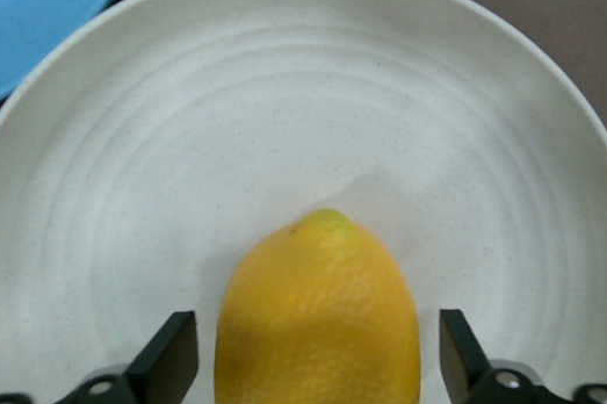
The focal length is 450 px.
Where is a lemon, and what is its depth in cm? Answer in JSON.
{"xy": [317, 336], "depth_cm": 12.1}
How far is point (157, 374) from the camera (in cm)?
11.9
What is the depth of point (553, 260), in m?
0.16
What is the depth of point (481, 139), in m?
0.15
